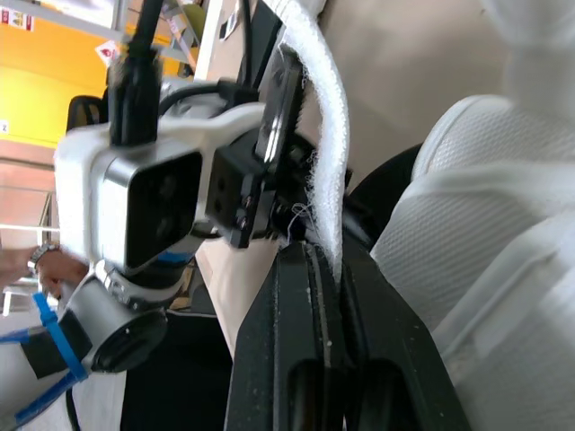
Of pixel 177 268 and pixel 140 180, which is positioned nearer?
pixel 140 180

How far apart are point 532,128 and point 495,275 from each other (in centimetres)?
4.2

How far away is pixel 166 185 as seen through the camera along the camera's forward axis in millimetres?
127

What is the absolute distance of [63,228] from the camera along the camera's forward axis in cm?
12.6

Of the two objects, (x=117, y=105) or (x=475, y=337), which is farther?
(x=117, y=105)

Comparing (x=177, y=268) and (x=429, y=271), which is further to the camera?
(x=177, y=268)

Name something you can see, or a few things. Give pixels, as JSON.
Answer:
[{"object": "white strap", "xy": [328, 171]}]

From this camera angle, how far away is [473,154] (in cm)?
9.7

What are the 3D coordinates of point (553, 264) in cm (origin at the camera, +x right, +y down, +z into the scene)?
(4.9, 0.9, 6.5)

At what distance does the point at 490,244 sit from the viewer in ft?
0.264

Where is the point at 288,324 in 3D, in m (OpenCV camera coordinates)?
(0.000, 0.018, 0.061)

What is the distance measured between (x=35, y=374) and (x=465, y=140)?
302 mm

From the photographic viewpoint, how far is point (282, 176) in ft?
0.495

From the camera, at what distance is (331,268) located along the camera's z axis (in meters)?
0.077

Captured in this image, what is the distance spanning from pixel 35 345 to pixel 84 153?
0.216 metres

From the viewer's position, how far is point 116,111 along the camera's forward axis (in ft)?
0.376

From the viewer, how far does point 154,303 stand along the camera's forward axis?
0.274 m
